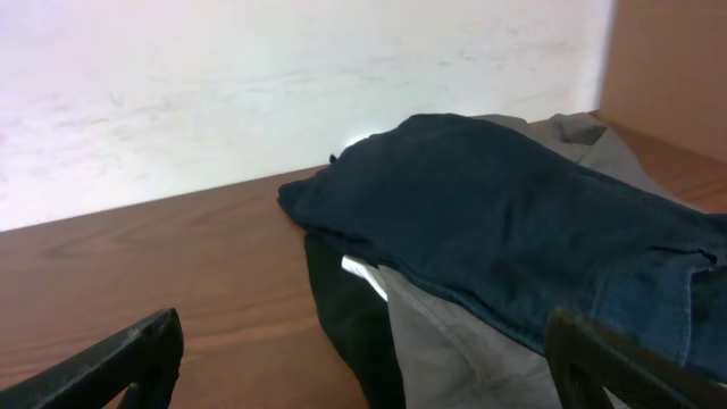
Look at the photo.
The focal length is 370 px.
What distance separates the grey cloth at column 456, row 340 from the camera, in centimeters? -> Along the camera's viewing axis, the grey cloth at column 456, row 340 is 24.4 centimeters out.
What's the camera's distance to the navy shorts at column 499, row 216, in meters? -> In camera coordinates, the navy shorts at column 499, row 216 has a depth of 0.317 meters.
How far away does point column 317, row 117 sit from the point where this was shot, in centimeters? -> Point column 317, row 117 has a depth from the camera of 58.1 centimeters.
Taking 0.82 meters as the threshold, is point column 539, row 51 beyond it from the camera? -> no
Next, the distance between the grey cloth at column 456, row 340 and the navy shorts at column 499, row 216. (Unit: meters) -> The grey cloth at column 456, row 340 and the navy shorts at column 499, row 216 sit about 0.122 meters from each other.
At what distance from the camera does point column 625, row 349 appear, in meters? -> The depth of point column 625, row 349 is 0.070 meters.
